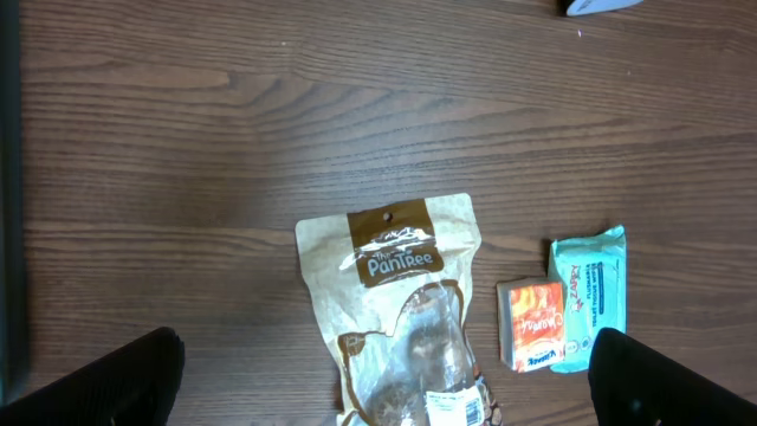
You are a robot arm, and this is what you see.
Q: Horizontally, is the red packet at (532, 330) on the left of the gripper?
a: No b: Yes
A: a
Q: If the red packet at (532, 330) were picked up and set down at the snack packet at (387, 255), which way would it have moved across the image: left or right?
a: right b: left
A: b
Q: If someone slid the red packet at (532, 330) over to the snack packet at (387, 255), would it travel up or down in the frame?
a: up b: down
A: a
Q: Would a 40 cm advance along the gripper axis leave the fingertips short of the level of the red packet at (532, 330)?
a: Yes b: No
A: b
